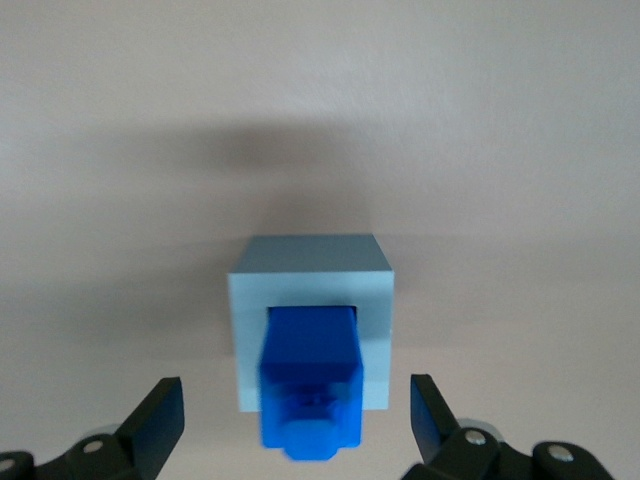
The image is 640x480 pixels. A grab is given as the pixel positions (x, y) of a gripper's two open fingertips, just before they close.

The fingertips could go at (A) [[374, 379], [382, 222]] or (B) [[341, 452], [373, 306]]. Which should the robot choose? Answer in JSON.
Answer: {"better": "B", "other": "finger_hits_object"}

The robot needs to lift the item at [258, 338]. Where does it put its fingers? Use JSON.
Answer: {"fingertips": [[229, 385], [395, 394]]}

